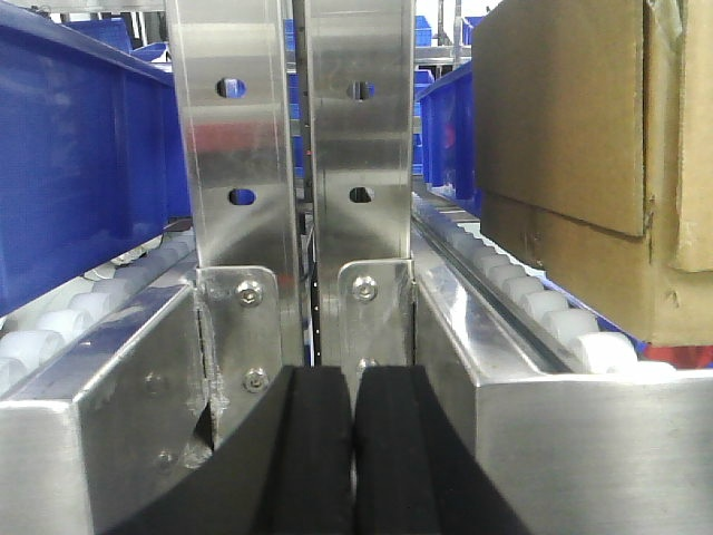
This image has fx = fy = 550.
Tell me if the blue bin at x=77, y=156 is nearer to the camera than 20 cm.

no

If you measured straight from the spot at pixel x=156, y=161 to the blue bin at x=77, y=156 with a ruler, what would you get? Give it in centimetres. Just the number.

16

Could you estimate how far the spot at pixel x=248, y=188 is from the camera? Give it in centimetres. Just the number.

26

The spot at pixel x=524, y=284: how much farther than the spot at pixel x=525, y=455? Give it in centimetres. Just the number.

18

